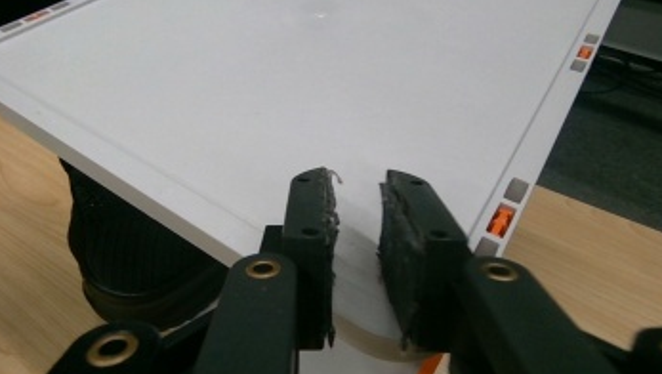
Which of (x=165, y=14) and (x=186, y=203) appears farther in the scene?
(x=165, y=14)

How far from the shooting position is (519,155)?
0.134 meters

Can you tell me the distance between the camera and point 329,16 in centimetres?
21.8

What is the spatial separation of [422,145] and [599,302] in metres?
0.225

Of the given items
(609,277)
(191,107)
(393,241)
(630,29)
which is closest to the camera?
(393,241)

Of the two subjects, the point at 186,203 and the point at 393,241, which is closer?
the point at 393,241

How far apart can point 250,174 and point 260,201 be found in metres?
0.015

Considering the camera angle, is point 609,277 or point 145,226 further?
point 609,277

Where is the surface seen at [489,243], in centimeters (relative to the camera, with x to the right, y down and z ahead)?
(3.9, 1.4, 10.3)

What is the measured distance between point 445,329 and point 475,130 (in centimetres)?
9.6

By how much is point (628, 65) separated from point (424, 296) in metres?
2.064

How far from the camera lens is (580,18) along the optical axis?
21.0cm

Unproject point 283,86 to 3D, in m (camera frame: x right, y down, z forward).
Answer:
(-0.020, -0.042, 0.176)

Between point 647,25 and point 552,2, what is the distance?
1.373 m

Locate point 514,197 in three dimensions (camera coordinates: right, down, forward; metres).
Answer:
(0.052, 0.003, 0.120)

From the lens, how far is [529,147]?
137 mm

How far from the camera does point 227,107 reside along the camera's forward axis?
0.165m

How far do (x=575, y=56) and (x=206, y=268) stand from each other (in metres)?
0.227

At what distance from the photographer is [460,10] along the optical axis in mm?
221

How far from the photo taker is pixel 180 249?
23.9cm

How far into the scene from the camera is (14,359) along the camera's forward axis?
25.7cm

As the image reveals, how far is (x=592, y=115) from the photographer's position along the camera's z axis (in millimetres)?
1487

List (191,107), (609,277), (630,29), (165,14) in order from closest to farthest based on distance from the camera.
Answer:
(191,107) < (165,14) < (609,277) < (630,29)
